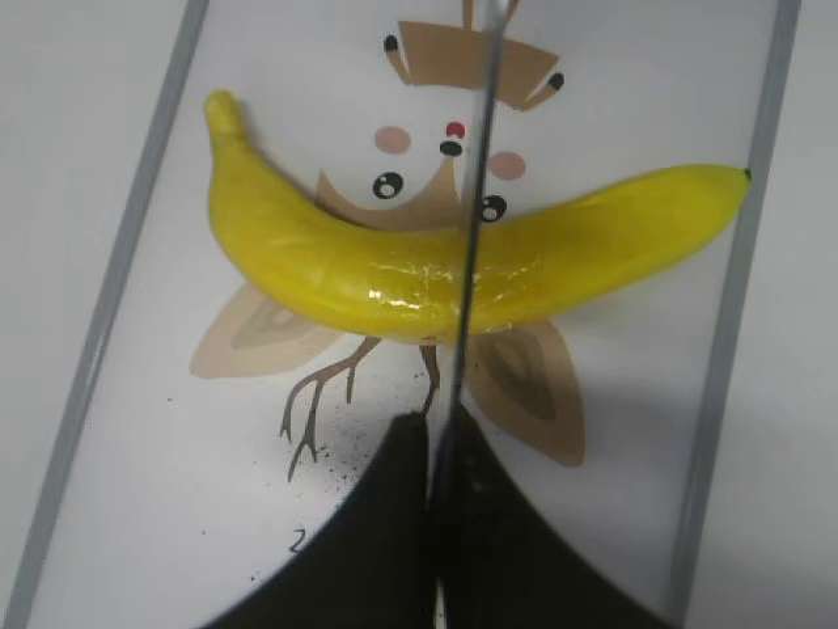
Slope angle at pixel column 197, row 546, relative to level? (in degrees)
1
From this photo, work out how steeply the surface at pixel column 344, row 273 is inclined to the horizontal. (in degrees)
7
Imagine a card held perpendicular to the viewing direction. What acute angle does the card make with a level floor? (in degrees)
3
